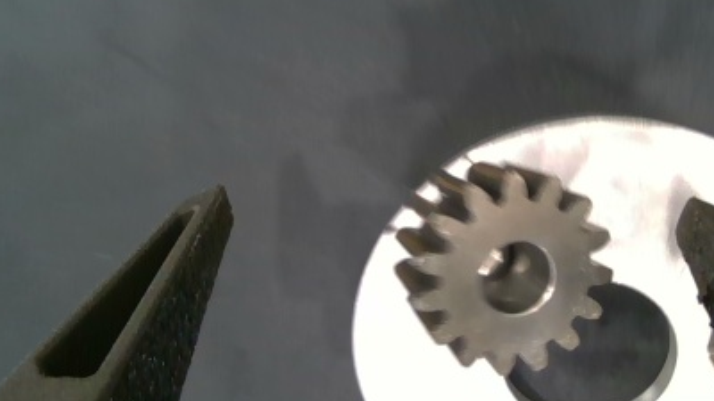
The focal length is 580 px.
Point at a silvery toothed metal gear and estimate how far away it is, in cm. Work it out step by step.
Pixel: (500, 273)
Edges: (448, 343), (560, 184)
Size in pixels = √((560 - 448)² + (343 - 184)²) = 194 px
True size ≈ 3.9 cm
Distance from the camera = focal length · true size / size in pixels = 580 · 3.9 / 194 = 11.7 cm
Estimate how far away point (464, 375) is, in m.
0.173
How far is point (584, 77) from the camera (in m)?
0.152
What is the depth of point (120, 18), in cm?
15.9
